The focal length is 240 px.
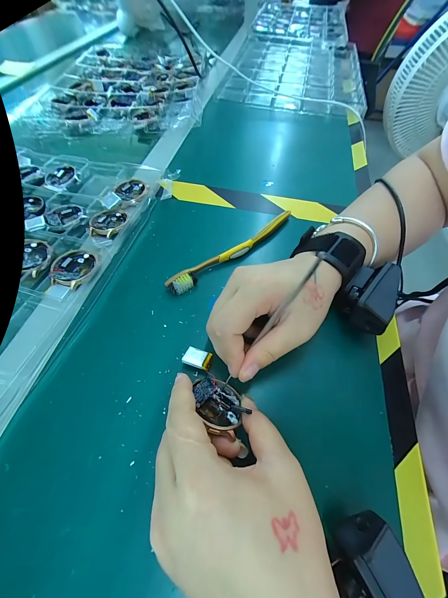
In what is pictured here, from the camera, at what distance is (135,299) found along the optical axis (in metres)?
0.241

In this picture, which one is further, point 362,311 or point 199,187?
point 199,187

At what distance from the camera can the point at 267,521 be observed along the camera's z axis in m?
0.106

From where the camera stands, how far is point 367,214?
0.797 ft

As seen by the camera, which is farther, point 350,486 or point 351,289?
point 351,289

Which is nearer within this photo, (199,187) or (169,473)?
(169,473)

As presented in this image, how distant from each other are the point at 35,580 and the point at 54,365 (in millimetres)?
130

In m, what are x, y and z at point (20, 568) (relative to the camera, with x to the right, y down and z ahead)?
(-0.119, 0.157, 0.141)

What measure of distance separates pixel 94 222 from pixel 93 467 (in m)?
0.246

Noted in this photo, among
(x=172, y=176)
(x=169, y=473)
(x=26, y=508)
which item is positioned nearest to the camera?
(x=169, y=473)

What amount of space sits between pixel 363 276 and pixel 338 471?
15.4 cm

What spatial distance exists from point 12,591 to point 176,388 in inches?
5.44

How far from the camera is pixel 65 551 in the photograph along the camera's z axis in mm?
146

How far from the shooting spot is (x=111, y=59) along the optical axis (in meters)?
0.608

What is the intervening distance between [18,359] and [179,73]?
0.677 metres

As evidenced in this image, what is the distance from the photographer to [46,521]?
0.153 meters

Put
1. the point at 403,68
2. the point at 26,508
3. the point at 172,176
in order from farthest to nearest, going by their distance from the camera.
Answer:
the point at 403,68
the point at 172,176
the point at 26,508

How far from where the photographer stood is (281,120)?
485mm

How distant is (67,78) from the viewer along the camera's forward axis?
541mm

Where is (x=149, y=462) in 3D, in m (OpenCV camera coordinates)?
(-0.053, 0.116, 0.171)

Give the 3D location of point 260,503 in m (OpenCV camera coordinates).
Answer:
(0.017, 0.093, 0.111)

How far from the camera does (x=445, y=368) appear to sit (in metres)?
0.176

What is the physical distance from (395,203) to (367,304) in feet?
0.377
